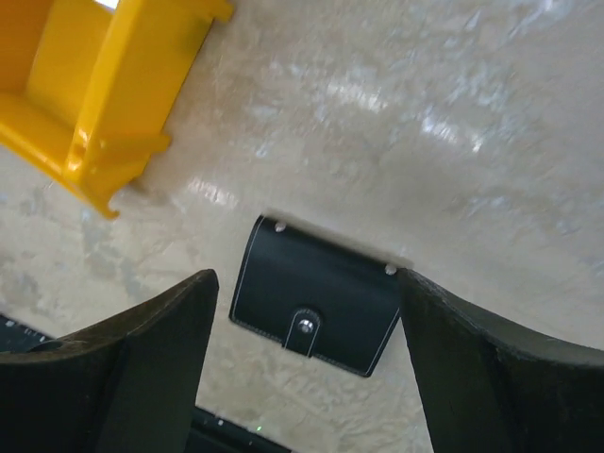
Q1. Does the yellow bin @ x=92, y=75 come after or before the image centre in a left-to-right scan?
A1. Before

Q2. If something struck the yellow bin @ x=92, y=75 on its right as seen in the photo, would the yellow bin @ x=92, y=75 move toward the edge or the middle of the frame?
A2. The edge

